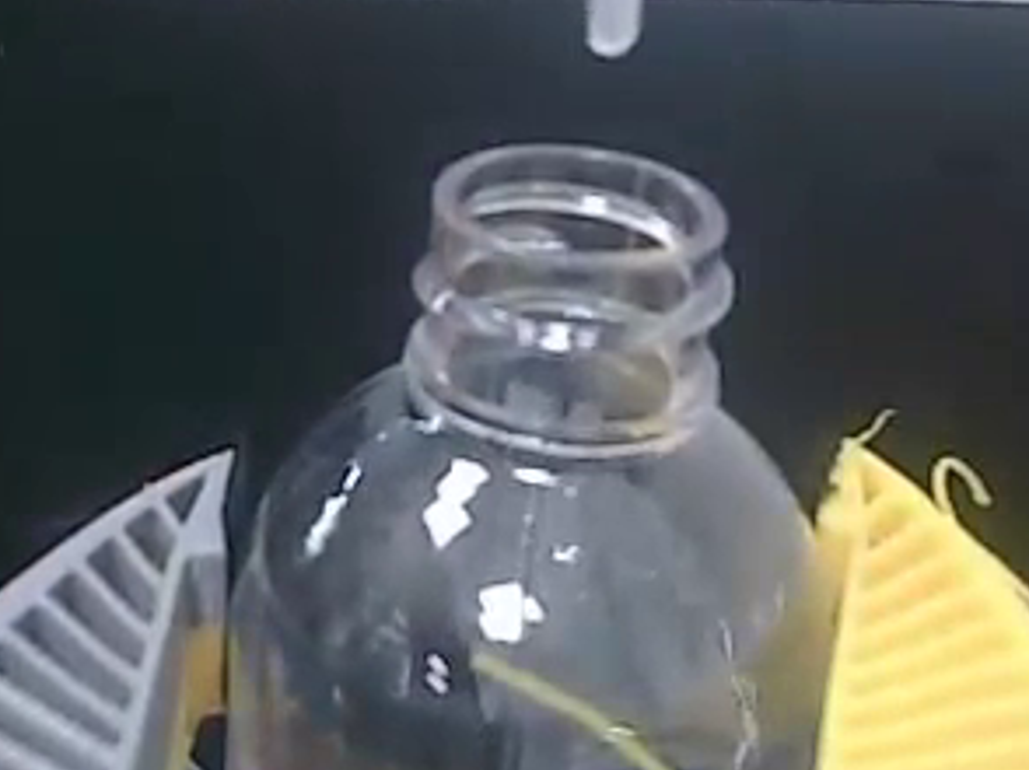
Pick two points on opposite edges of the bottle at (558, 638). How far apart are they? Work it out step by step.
Actual size ≈ 3.9 cm
Opposite edges: (232, 638), (782, 638)
Size in pixels = 782 - 232 = 550 px
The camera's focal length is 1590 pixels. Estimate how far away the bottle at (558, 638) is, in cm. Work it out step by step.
Distance from the camera = focal length × actual size / size in pixels = 1590 × 3.9 / 550 = 11.3 cm
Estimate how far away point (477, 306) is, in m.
0.106
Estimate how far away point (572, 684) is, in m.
0.103
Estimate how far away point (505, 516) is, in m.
0.107
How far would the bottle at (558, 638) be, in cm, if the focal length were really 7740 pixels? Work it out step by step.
Distance from the camera = focal length × actual size / size in pixels = 7740 × 3.9 / 550 = 54.9 cm
